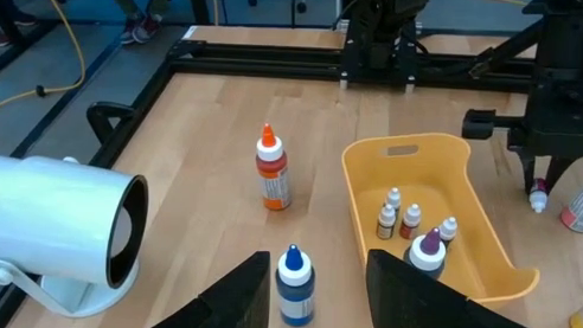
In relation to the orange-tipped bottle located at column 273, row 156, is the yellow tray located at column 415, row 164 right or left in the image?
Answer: right
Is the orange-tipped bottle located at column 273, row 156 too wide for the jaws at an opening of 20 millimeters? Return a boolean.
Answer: true
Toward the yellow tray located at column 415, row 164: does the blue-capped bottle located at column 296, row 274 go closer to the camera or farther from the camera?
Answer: farther
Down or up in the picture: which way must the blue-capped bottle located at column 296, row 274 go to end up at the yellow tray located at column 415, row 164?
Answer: up
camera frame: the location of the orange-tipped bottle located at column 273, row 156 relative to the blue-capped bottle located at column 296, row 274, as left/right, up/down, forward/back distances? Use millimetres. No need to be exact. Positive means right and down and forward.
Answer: (-23, -107, 101)
